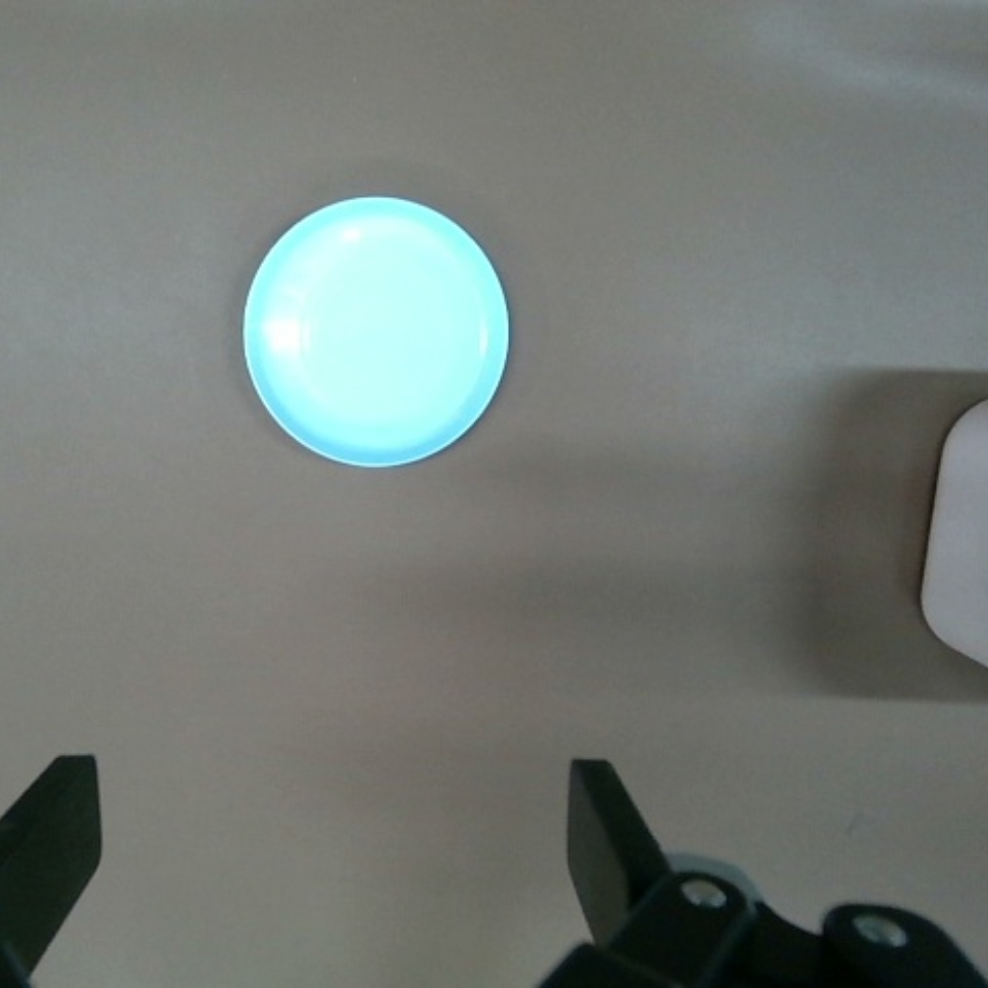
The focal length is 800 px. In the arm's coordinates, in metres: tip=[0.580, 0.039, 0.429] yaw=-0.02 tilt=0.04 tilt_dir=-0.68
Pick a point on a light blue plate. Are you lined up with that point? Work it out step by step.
Light blue plate: at (373, 313)
Where the gripper would land: (352, 521)
Error right in the image ≈ 0.018 m
Error up in the image ≈ 0.150 m
Image right, in the arm's axes = (cos(yaw), sin(yaw)) = (cos(-0.02), sin(-0.02)) = (1.000, -0.020)
Image up, in the arm's axes = (-sin(yaw), cos(yaw)) = (0.020, 1.000)
Move = error right × image right + error up × image up = 0.018 × (1.000, -0.020) + 0.150 × (0.020, 1.000) = (0.021, 0.150) m
Target = tip + move = (0.580, 0.039) + (0.021, 0.150) = (0.601, 0.189) m
Length of the move = √(0.021² + 0.150²) = 0.151 m
Lined up (within 0.02 m)? 0.151 ≥ 0.02, so no
